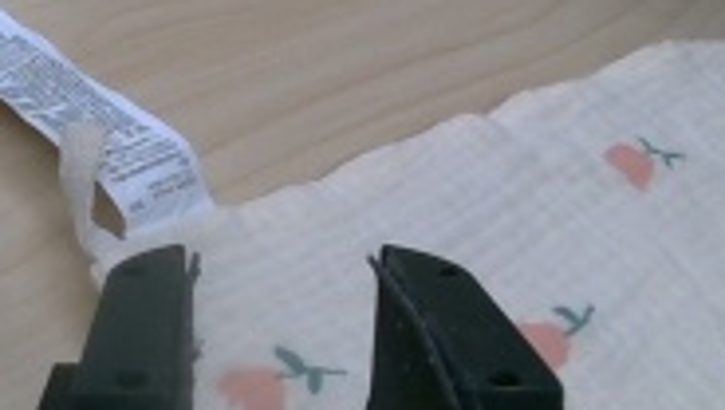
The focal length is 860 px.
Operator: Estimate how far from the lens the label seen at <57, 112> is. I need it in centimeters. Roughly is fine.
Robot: 21 centimeters
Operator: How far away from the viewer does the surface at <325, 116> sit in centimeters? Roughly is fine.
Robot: 25 centimeters
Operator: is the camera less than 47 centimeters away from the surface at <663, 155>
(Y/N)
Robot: Y
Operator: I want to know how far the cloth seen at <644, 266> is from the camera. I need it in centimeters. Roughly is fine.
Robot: 26 centimeters
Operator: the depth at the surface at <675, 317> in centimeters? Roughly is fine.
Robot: 25 centimeters
